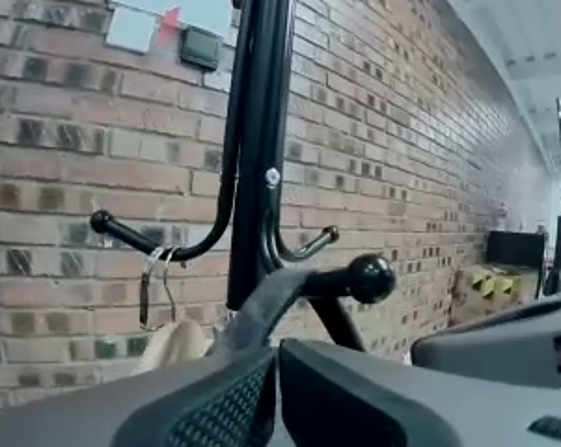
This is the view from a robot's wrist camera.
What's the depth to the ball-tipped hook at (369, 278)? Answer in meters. Close to 0.115m.
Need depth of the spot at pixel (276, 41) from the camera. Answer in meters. Close to 0.214m.
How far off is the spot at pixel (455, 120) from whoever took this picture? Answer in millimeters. I'd say 1299mm.
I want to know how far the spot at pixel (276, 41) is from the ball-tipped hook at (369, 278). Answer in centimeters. Around 20.9cm, point to point.
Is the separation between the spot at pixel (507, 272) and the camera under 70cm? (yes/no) no
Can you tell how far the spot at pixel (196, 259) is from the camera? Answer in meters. Close to 0.597m.
